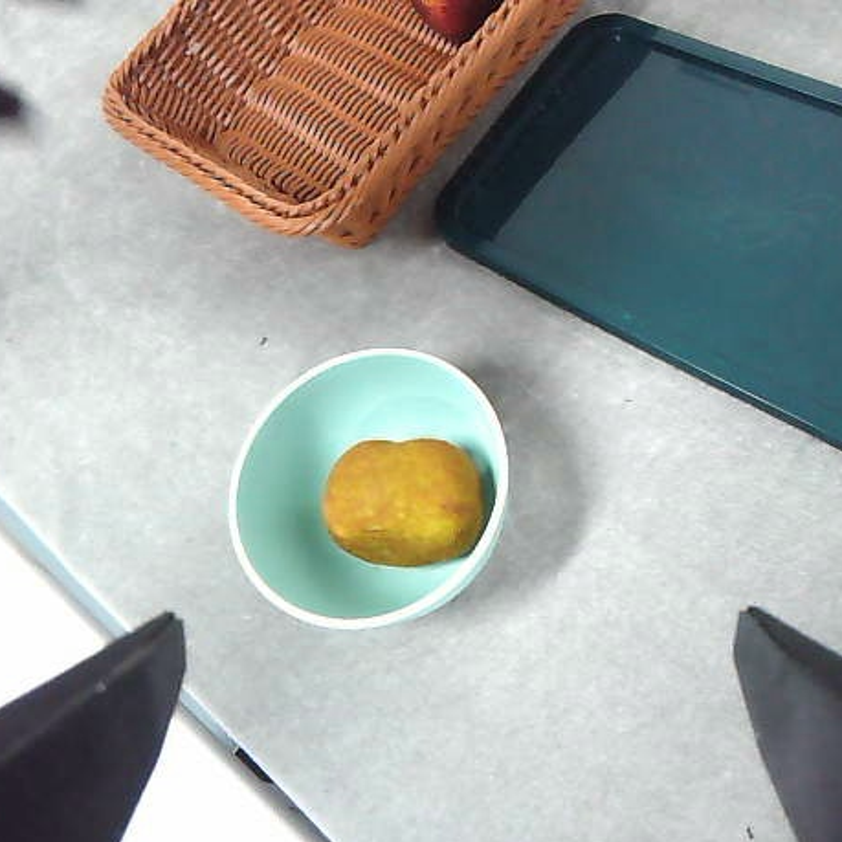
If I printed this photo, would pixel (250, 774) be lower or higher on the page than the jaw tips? Lower
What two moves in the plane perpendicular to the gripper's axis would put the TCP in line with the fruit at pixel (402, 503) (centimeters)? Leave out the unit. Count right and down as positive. -2.4, 7.6
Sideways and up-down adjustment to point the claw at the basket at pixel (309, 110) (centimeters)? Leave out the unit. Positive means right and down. -8.9, -7.5
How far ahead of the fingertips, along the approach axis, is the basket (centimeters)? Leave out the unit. 42.2
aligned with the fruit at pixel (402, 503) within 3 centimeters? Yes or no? No
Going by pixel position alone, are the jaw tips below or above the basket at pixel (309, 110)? Below
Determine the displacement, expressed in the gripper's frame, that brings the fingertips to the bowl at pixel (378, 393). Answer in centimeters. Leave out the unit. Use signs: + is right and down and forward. -3.9, 5.0, 26.7
